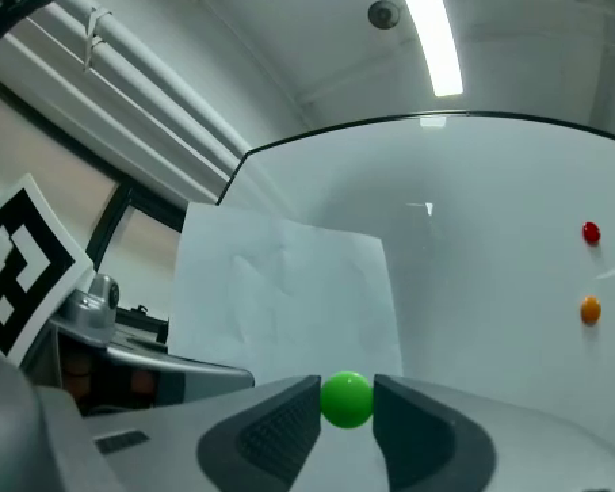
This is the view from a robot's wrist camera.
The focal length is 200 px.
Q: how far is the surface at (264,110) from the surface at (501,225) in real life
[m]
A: Just about 2.11 m.
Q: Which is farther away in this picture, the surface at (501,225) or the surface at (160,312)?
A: the surface at (160,312)
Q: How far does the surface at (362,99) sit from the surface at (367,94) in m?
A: ~0.08 m
